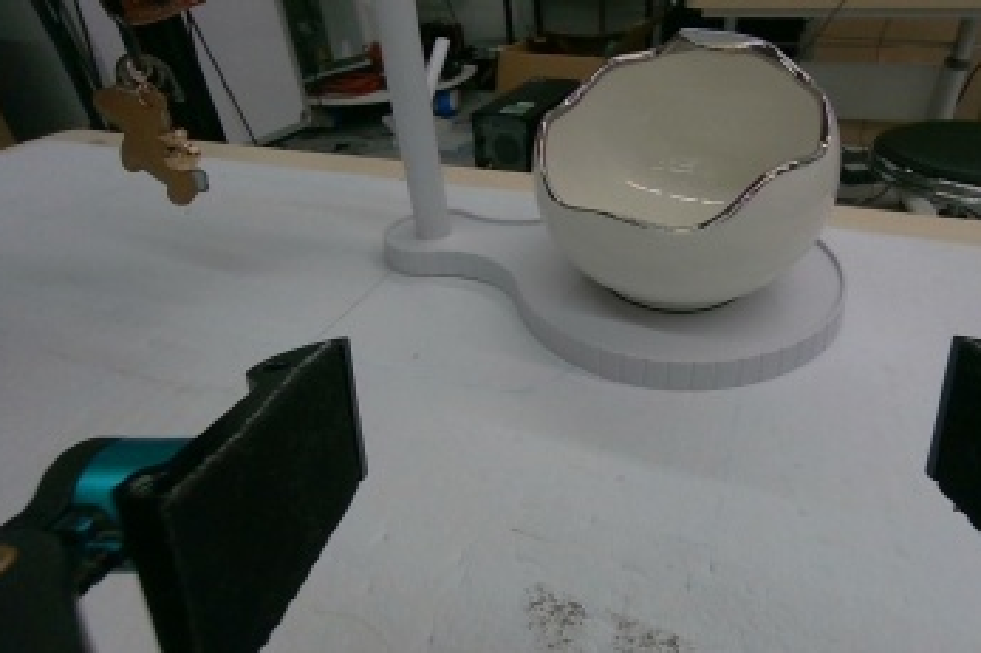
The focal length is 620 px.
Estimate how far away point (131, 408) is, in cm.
26.3
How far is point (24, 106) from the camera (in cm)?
167.3
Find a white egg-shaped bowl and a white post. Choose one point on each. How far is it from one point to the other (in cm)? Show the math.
White egg-shaped bowl: pixel (691, 148), depth ≈ 31.3 cm
White post: pixel (422, 179), depth ≈ 33.6 cm
Offset across the image ≈ 14.3 cm
Depth offset = 33.6 − 31.3 = 2.3 cm
Straight-line distance = √(offset across the image² + depth offset²) = √(14.3² + 2.3²) = 14.5 cm
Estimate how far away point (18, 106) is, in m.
1.68
